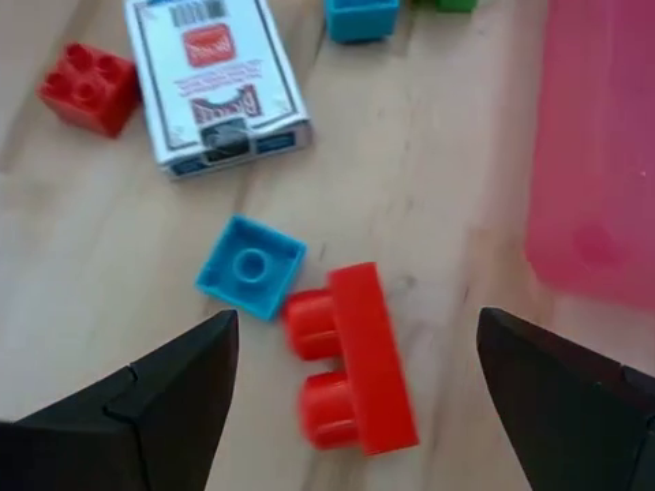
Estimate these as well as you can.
If you measured straight from the teal block located at (250, 263) to the red block located at (351, 362) with a ruler, what would you get? Tell me briefly.
roughly 5.6 cm
what depth is the teal block located at (250, 263) at
Tell me briefly.
17.5 cm, roughly.
How far is the red block located at (351, 362) from where the picture was taken? Tell me briefly.
It's roughly 15.0 cm from the lens.
whats closer to the camera the white card located at (216, 82) or point (609, 265)
Tell me briefly.
Point (609, 265) is in front.
Along the viewing direction, how far away is point (201, 209)? Tell me briefly.
I'd say 19.9 cm.
Report the depth value at point (3, 231). Tell me briefly.
Somewhere near 19.3 cm.
Between point (622, 83) and the white card located at (216, 82), what's the distance? Tell me briefly.
Just about 20.1 cm.
